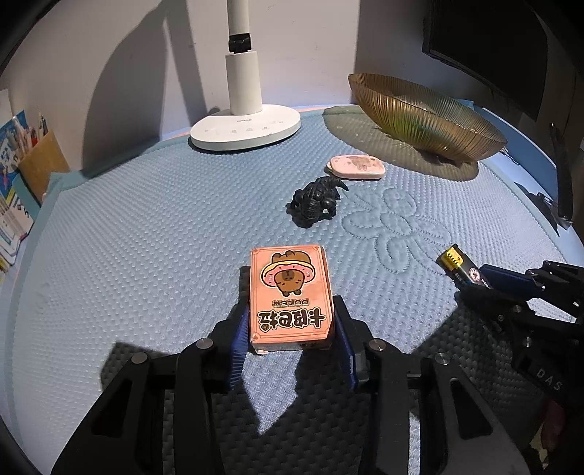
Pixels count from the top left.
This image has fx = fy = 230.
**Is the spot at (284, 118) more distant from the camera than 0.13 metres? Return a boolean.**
True

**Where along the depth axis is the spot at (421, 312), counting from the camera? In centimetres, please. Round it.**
Looks like 12 centimetres.

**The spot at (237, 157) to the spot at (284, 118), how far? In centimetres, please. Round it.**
About 10 centimetres, straight-line.

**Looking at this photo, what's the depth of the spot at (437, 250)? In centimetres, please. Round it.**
It's 15 centimetres away.

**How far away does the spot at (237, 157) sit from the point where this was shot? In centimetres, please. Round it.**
Close to 23 centimetres.

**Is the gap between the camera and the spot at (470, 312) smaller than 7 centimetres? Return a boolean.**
False

